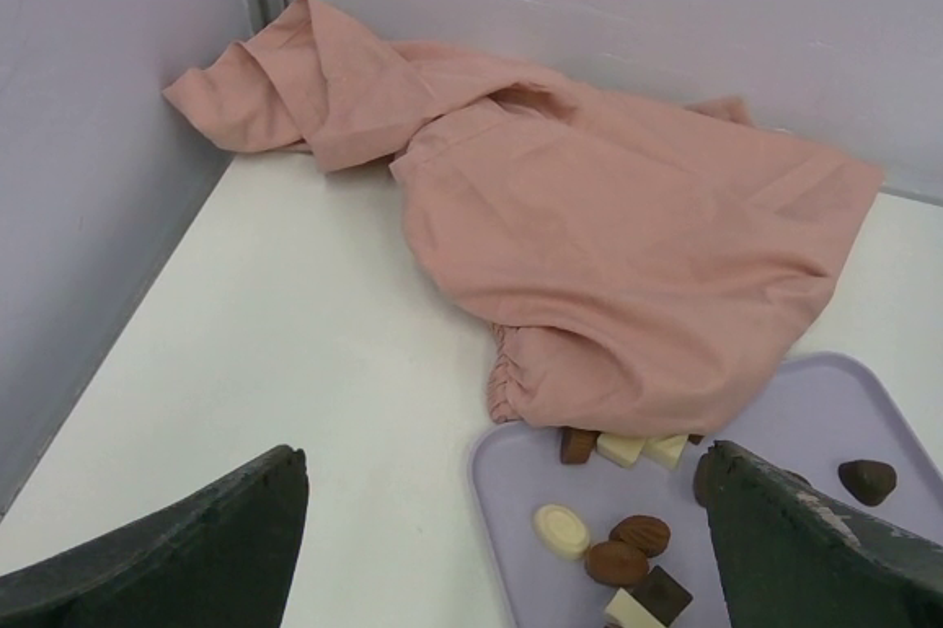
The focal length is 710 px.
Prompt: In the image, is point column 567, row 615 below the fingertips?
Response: Yes.

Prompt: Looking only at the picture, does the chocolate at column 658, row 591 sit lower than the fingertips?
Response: Yes.

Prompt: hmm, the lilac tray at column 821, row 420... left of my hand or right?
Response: Right.

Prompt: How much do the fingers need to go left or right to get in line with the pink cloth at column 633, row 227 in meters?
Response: Right by 0.090 metres.

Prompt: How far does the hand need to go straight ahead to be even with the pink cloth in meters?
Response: 0.320 metres.

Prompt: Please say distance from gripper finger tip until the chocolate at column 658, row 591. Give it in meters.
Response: 0.282 metres.

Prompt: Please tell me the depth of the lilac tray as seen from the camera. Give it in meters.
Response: 0.493 metres.

